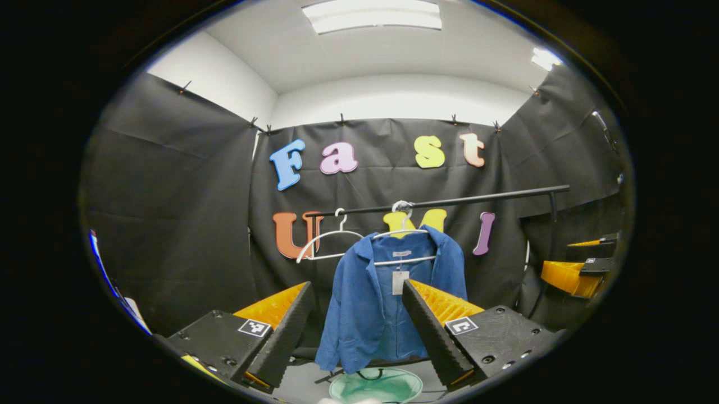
i need the depth for the surface at (382, 313)
Answer in a sentence. Its depth is about 404 mm.
camera to the surface at (299, 281) distance pls
Answer in a sentence. I'd say 844 mm.
Not the pixel distance, the real one: how far is the black horizontal clothes rail near (449, 202) from the surface at (414, 221)? Tell me briefly. Roughly 498 mm in a straight line.
i need the depth for the surface at (422, 271)
Answer in a sentence. I'd say 457 mm.
camera to the black horizontal clothes rail near (449, 202) longer than camera to the blue button-front jacket near (387, 303)? nope
